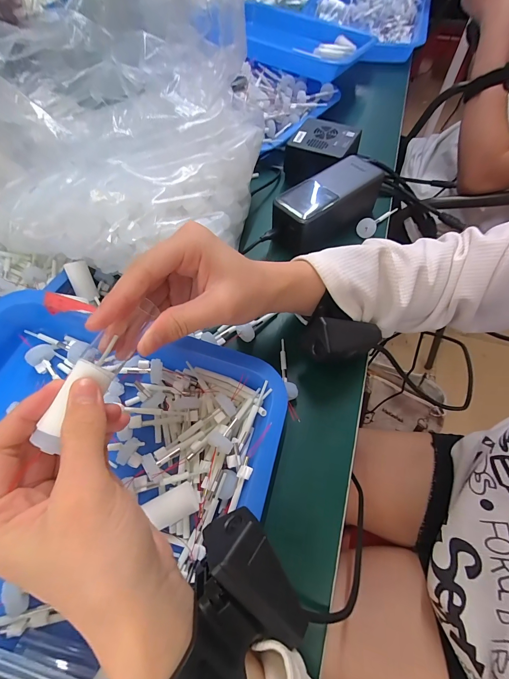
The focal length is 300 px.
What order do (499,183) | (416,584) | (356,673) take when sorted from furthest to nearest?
(499,183)
(416,584)
(356,673)

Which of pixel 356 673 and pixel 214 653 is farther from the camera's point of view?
pixel 356 673

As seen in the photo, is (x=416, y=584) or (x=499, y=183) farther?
(x=499, y=183)

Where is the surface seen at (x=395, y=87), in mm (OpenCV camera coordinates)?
(273, -489, 620)

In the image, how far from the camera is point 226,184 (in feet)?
1.044

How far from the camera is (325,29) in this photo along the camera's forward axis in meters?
0.572

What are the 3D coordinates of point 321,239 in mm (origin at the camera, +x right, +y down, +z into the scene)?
(73, -109, 337)

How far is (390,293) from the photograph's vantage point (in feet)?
0.850

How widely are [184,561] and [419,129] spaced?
1219 millimetres

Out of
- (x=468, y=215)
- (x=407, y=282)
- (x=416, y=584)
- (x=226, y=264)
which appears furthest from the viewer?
(x=468, y=215)

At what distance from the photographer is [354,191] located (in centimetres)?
33.6

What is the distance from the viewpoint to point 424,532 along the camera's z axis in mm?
376

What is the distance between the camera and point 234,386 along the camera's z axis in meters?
0.253

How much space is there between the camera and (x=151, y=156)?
0.283 m

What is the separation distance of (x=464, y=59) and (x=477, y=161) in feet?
3.798

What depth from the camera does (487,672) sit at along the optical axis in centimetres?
23.2

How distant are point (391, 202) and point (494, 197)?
308mm

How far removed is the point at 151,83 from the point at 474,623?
0.634m

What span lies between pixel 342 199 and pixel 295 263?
0.140 metres

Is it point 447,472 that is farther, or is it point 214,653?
point 447,472

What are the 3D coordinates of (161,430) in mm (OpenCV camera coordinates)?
(-76, 74, 234)

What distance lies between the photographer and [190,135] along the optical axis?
300 mm
